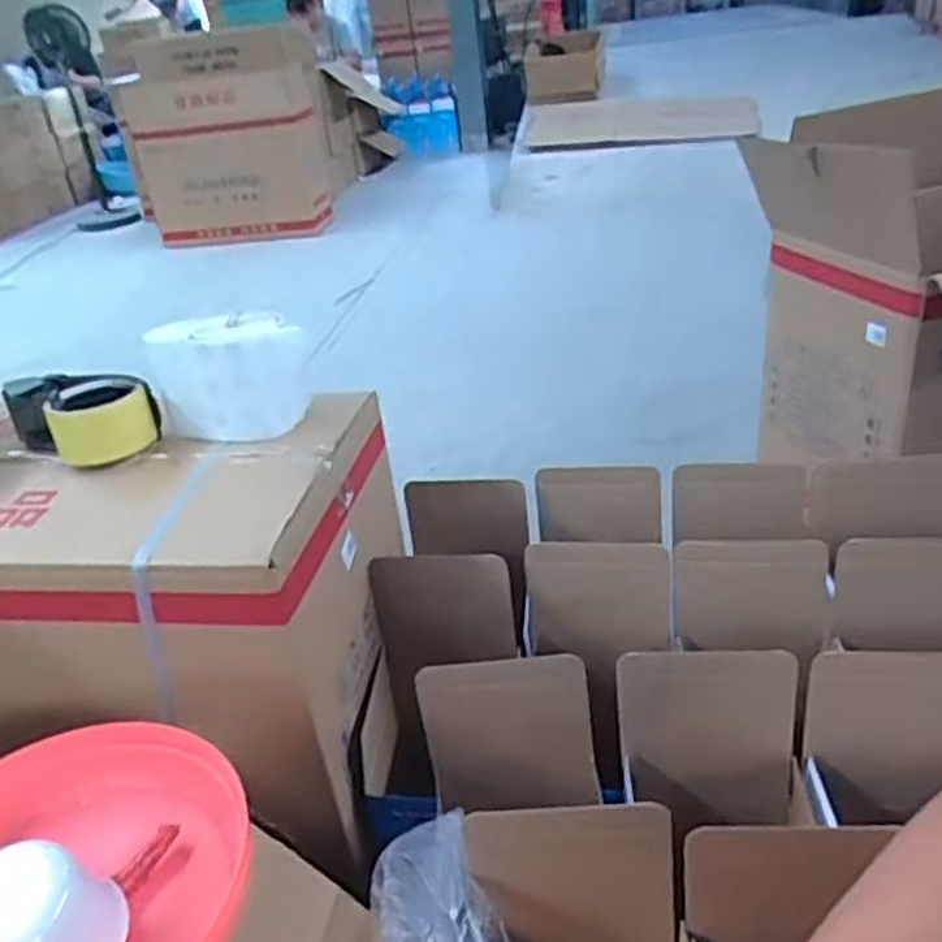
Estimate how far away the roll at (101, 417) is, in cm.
78.5
